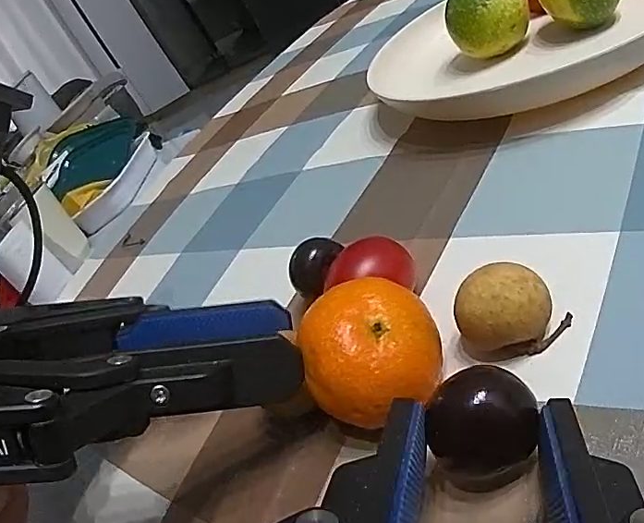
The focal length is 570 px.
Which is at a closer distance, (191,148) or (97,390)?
(97,390)

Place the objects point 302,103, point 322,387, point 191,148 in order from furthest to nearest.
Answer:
point 191,148, point 302,103, point 322,387

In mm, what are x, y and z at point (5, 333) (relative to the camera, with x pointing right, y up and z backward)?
(-117, -23, -181)

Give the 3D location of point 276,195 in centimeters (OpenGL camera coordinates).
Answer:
(-2.7, 3.8, -32.8)

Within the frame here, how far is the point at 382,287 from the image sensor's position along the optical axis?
0.158m

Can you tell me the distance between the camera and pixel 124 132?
0.940 m

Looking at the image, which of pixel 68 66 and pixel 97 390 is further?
pixel 68 66

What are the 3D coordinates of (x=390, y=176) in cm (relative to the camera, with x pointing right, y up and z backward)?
(3.2, 4.1, -27.0)

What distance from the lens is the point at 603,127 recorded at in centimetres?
20.6

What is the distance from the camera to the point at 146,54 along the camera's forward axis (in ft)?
10.450

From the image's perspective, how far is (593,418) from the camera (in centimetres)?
12.4

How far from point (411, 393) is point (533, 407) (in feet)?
0.127

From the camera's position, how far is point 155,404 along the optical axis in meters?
0.144

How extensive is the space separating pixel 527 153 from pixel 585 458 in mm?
162

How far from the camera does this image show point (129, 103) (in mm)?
2002

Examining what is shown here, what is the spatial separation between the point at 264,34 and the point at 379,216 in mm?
2502

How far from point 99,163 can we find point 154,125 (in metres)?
2.723

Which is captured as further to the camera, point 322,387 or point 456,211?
point 456,211

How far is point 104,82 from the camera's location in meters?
1.958

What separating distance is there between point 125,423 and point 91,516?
116mm

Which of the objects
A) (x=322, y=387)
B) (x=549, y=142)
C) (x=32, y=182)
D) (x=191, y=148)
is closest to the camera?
(x=322, y=387)

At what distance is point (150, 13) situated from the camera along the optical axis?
291.5cm

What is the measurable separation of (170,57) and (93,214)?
2.562m
